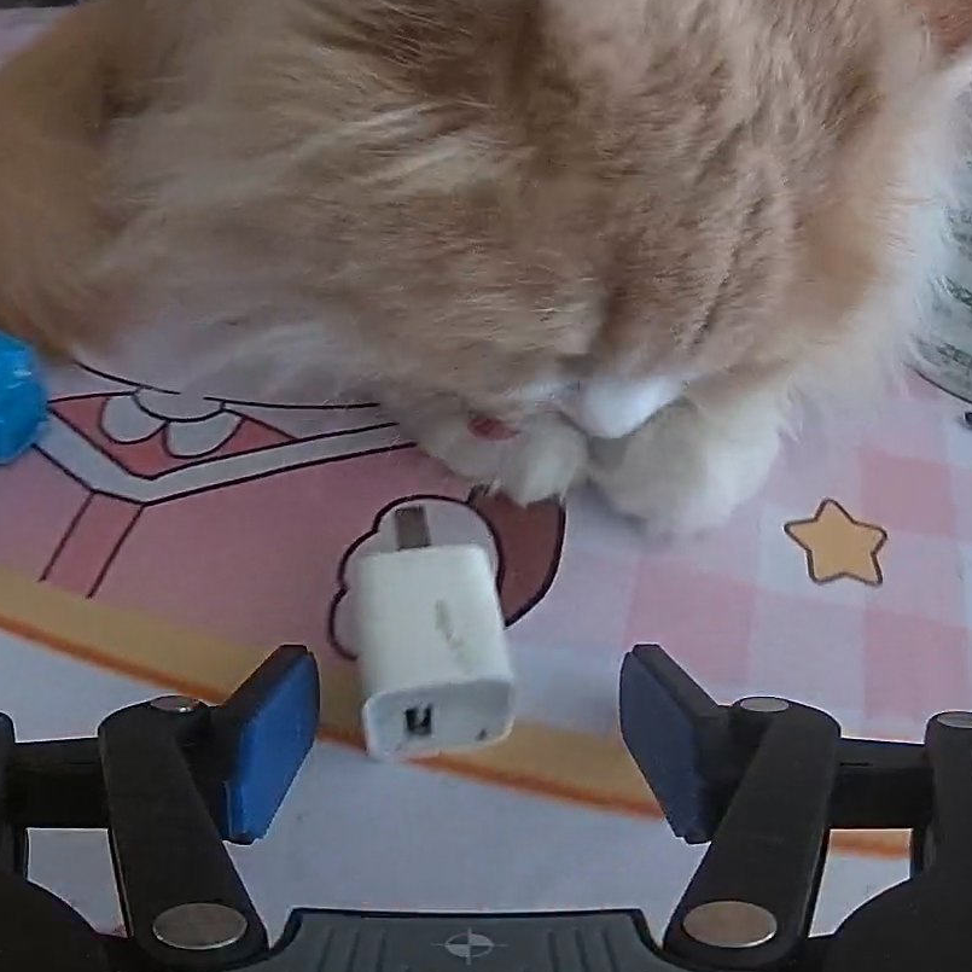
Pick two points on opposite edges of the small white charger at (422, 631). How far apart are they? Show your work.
Real size ≈ 2.5 cm
Edges: (357, 636), (504, 626)
Size in pixels = sqrt((504 - 357)^2 + (636 - 626)^2) = 147 px
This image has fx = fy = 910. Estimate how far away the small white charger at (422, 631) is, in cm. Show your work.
Depth = focal length * real size / size in pixels = 910 * 2.5 / 147 = 15.5 cm
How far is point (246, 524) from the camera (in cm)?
19.6
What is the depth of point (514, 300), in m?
0.149
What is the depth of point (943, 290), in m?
0.219
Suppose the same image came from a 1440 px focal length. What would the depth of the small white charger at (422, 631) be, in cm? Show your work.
Depth = focal length * real size / size in pixels = 1440 * 2.5 / 147 = 24.5 cm
